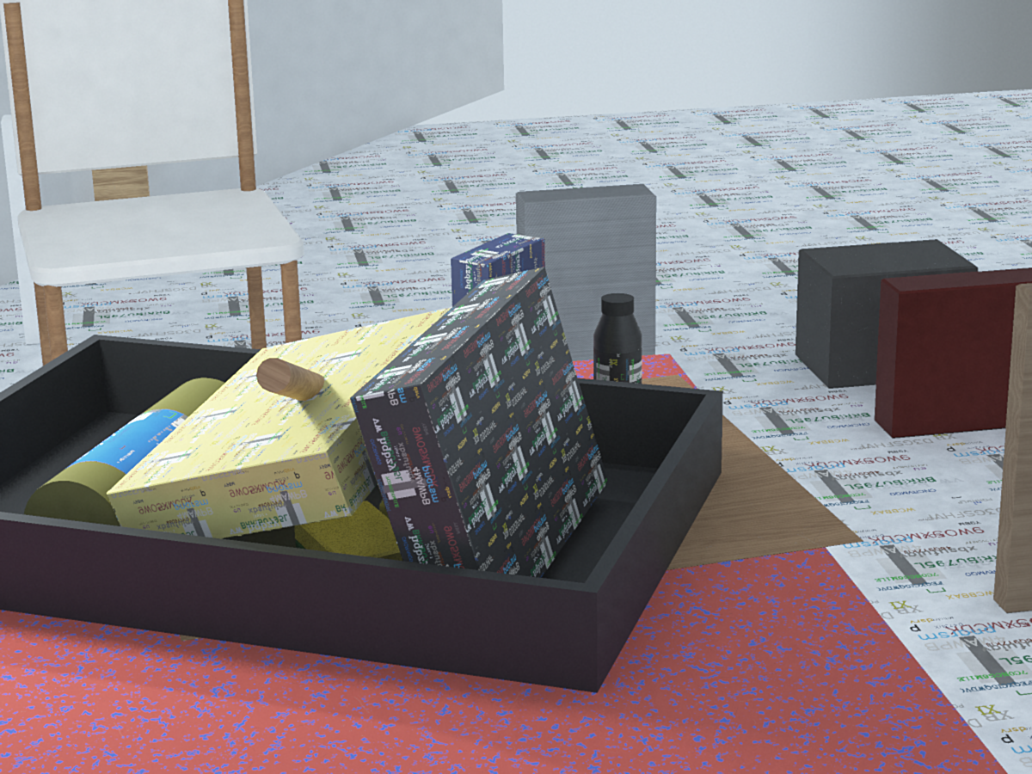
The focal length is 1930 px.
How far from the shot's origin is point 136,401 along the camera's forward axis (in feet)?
5.924

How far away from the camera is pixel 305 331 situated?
4.180 meters

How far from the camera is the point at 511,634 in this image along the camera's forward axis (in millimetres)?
1308

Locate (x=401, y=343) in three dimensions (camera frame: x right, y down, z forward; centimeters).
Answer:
(-9.2, -3.5, 153.7)

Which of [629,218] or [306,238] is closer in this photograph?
[629,218]

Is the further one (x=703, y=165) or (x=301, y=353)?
(x=703, y=165)

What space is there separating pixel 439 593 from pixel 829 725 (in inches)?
10.83

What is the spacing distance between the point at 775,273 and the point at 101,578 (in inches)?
128.89

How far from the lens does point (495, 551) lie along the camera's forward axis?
4.469 feet

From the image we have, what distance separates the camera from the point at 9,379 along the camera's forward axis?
3.923 m

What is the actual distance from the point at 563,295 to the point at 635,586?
2.193m

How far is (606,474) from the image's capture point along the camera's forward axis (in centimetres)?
165.3

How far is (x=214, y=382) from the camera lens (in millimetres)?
1633

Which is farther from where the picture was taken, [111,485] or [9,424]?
[9,424]

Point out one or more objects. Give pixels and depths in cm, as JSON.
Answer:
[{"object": "bottle", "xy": [617, 341], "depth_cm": 174.8}]

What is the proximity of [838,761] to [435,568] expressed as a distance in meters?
0.299

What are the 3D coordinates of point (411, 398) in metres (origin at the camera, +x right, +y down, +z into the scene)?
(-0.071, 0.008, 1.303)

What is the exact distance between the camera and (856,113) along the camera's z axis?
242.59 inches
